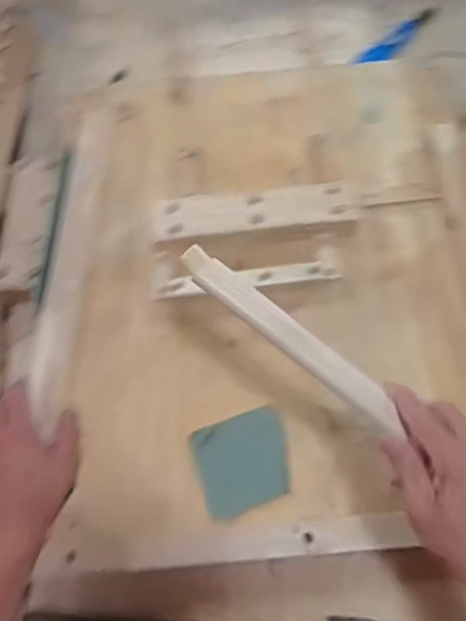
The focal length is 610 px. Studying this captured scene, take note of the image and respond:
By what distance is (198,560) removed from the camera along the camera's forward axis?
647mm

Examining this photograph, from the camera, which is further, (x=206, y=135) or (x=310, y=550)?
(x=206, y=135)

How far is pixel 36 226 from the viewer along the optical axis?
70.9cm

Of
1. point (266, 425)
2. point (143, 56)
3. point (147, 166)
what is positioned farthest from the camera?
point (143, 56)

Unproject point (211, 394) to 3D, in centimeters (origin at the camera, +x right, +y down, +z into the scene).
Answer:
(-2.2, 8.7, 70.4)

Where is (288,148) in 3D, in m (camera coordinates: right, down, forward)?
(0.078, -0.225, 0.798)

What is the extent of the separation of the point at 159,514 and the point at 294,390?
188mm

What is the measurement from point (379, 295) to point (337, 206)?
0.391ft

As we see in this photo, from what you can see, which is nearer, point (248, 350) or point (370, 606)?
point (370, 606)

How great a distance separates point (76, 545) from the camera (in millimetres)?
643

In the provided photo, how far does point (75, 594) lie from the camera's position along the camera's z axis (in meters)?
0.626

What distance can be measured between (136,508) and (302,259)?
0.324 m

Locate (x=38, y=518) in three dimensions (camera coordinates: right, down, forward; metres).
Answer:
(-0.167, 0.173, 0.574)

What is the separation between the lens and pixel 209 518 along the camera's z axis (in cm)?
66.5

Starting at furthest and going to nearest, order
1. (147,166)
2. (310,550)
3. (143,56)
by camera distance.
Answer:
(143,56) > (147,166) > (310,550)

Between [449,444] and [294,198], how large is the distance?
35.8 centimetres

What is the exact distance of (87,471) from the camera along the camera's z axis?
672mm

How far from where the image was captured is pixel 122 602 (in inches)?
24.87

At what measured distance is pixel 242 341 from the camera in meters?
0.712

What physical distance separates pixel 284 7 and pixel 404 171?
15.04 inches

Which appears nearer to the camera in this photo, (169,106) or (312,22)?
(169,106)

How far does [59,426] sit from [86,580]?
0.471 ft

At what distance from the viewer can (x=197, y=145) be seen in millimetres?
804
